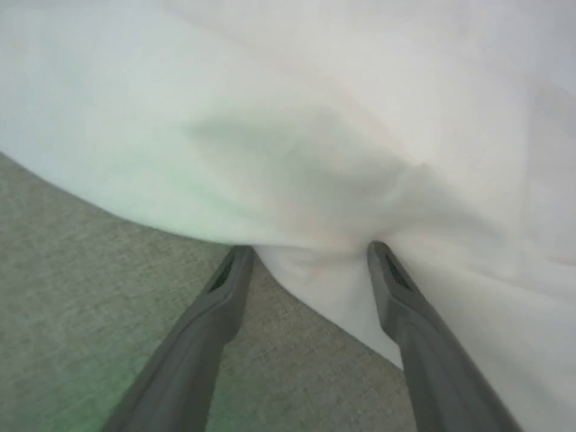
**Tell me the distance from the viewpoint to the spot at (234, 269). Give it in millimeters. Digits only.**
89

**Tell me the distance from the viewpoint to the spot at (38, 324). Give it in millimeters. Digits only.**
85

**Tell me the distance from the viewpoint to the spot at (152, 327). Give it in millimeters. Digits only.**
88

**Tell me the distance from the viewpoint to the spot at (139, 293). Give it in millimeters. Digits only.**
90

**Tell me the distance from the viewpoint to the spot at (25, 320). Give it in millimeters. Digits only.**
86

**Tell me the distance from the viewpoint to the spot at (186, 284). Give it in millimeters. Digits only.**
92

